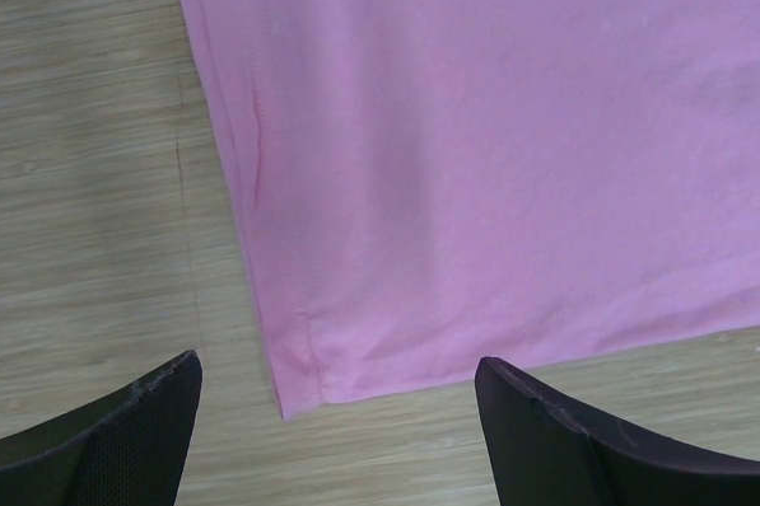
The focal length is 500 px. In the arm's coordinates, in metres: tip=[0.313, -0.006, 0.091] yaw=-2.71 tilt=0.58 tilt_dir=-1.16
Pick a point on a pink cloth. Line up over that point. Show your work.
Pink cloth: at (470, 177)
Where the gripper would land: (342, 292)
Error right in the picture ≈ 0.053 m
Error up in the picture ≈ 0.050 m
Picture right, in the arm's axes = (cos(yaw), sin(yaw)) = (cos(-2.71), sin(-2.71)) = (-0.908, -0.418)
Picture up, in the arm's axes = (-sin(yaw), cos(yaw)) = (0.418, -0.908)
Move = error right × picture right + error up × picture up = 0.053 × (-0.908, -0.418) + 0.050 × (0.418, -0.908) = (-0.027, -0.068) m
New position = tip + move = (0.313, -0.006) + (-0.027, -0.068) = (0.286, -0.074) m
Distance to move = √((-0.027)² + (-0.068)²) = 0.073 m
Lined up before the move (within 0.02 m)? 0.073 ≥ 0.02, so no
